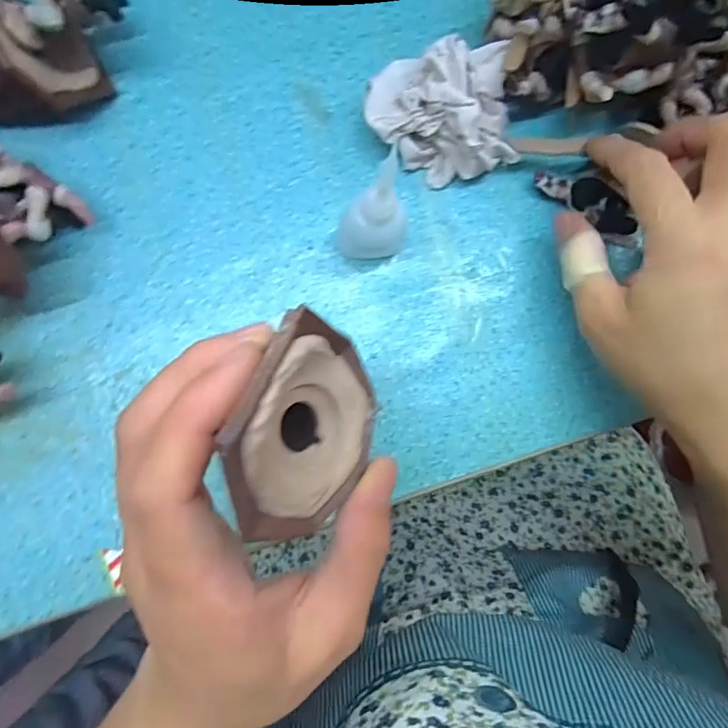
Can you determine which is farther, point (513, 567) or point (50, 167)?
point (513, 567)

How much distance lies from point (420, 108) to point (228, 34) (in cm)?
12.2

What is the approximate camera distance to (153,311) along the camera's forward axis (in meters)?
0.259

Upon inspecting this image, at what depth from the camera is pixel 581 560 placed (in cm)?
38.2

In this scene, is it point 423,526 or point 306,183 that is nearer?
point 306,183

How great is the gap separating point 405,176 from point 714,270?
0.509 feet

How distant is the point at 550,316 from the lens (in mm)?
270

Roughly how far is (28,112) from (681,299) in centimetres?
31.9

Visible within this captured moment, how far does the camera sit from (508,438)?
0.267 meters

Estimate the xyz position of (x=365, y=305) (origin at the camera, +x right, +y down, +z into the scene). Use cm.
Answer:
(0.1, -3.2, 26.6)

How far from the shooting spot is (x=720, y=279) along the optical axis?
0.619ft

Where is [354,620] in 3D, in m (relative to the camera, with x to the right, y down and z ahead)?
(-0.003, 0.084, 0.157)

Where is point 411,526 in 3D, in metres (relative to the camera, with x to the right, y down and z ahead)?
(0.039, 0.134, 0.400)

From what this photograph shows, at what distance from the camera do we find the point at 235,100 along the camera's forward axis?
26.8cm

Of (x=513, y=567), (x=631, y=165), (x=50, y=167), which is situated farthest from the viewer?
(x=513, y=567)

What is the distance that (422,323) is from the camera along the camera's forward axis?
26.7cm

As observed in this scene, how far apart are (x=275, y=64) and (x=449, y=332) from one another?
0.178m

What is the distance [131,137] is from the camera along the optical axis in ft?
0.866

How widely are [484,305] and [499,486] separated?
0.778 feet

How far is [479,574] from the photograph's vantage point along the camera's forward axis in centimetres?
37.7

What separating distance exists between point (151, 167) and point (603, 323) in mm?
246

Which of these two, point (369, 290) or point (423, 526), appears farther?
point (423, 526)

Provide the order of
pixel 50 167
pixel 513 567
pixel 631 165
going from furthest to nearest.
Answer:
1. pixel 513 567
2. pixel 50 167
3. pixel 631 165
